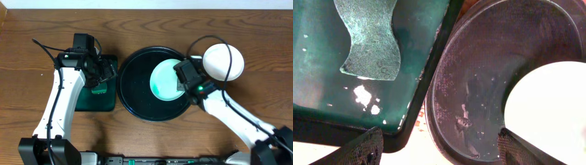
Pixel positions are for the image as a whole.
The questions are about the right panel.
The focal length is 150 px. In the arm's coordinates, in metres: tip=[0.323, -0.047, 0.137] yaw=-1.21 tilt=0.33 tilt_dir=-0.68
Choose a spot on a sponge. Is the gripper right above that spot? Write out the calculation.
Sponge: pixel (371, 41)
Spot straight below the gripper: (412, 78)
Gap right in the picture: about -0.051 m
Gap up in the picture: about 0.055 m
Picture right, in the arm's axes = (cos(yaw), sin(yaw)) = (cos(-1.21), sin(-1.21)) = (0.353, -0.936)
Picture up, in the arm's axes = (-sin(yaw), cos(yaw)) = (0.936, 0.353)
Move = gap right * picture right + gap up * picture up = -0.051 * (0.353, -0.936) + 0.055 * (0.936, 0.353) = (0.033, 0.067) m
Target = tip + move = (0.323, -0.047) + (0.033, 0.067) = (0.356, 0.020) m
Length of the move = sqrt(0.033^2 + 0.067^2) = 0.075 m
Lined up (within 0.02 m)? 0.075 >= 0.02, so no
